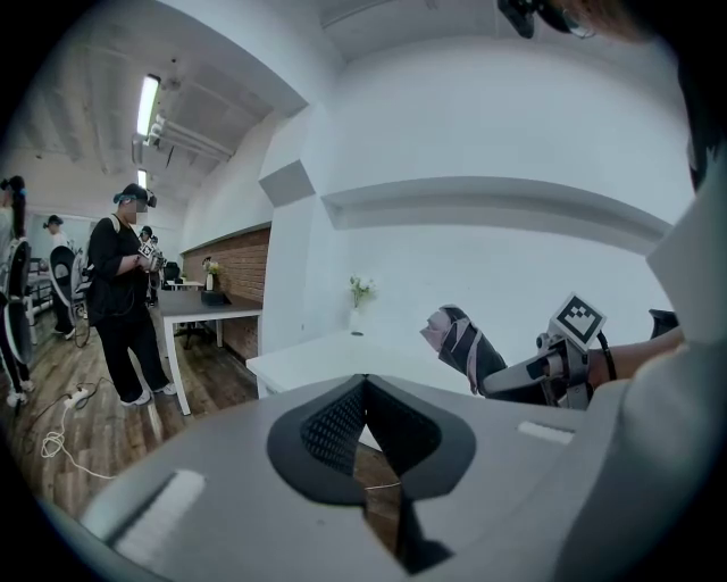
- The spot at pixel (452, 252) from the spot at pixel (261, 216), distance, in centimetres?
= 141.5
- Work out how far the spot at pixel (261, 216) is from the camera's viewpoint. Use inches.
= 48.6
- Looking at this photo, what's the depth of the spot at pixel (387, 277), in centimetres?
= 85.7
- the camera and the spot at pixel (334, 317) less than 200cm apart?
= yes
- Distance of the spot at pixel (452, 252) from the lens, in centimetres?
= 71.5
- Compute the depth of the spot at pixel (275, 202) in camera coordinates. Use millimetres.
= 1014
